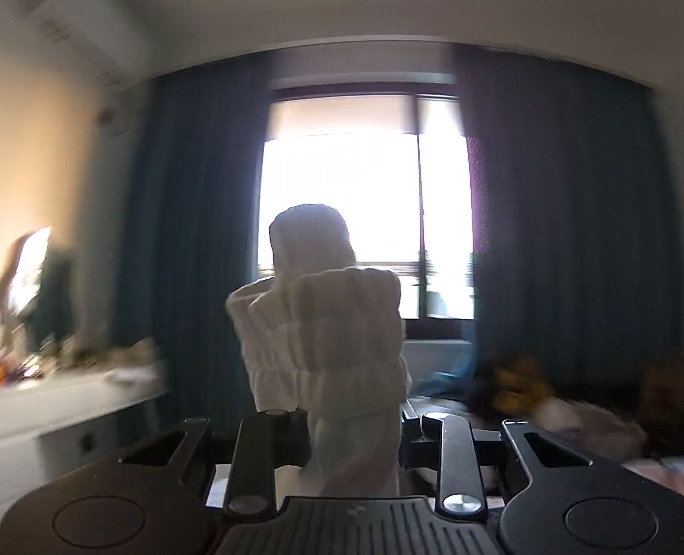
Q: Work out how far pixel 469,18 is from the camera's viewpoint.
A: 1.44 metres
Q: Pixel 65,214 — depth?
A: 1.41 metres
Q: Determine whether pixel 448,551 is positioned farther from the camera than pixel 420,292. (Y/N)
A: N
Q: Give me the direct distance from pixel 612,373 to pixel 448,551.
A: 1.86 metres
Q: how far pixel 420,292 from pixel 469,18
A: 1.46 metres
Q: What's the length of the vector from pixel 68,446 to pixel 250,238?
A: 1.38 metres
